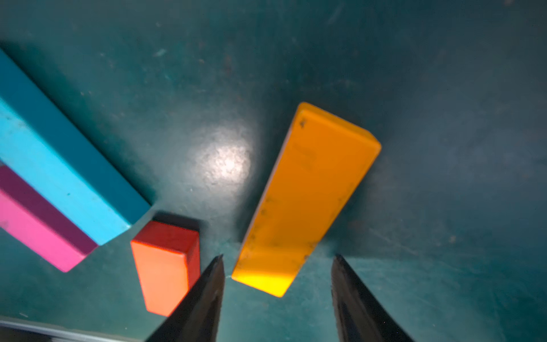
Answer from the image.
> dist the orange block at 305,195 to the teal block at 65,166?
10 cm
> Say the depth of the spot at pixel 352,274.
8 cm
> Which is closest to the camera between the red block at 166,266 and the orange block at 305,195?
The orange block
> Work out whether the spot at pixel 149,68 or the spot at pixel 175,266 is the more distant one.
The spot at pixel 175,266
